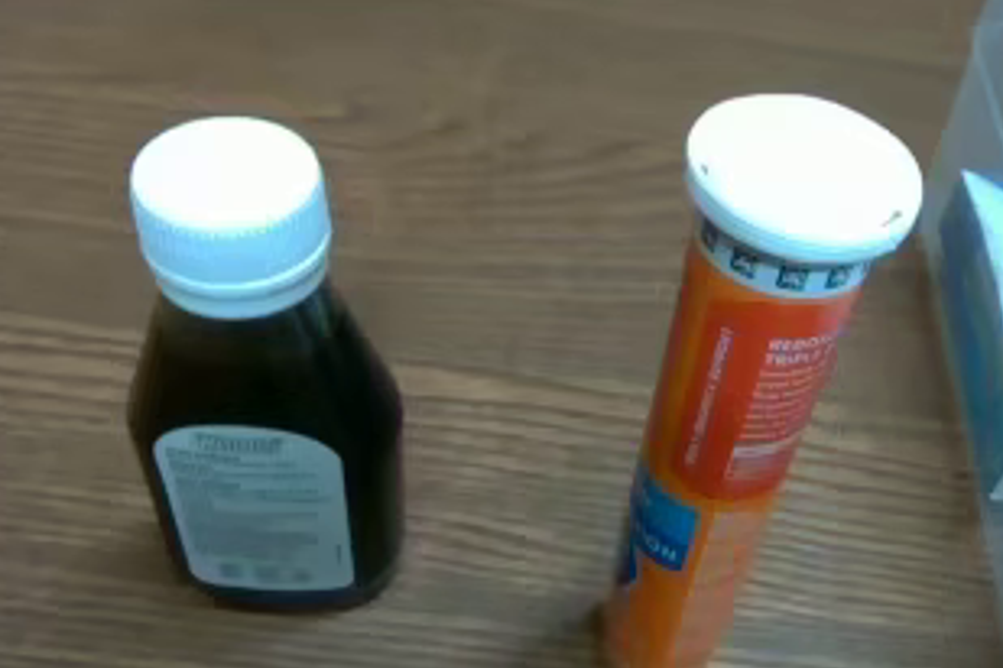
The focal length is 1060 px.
Trimming the image from the top edge downward, which of the white cap at (228, 189) or the brown bottle at (264, 397) stays visible longer?
the brown bottle
If a crop mistakenly cut the white cap at (228, 189) out of the photo, which half was removed, left or right?
left
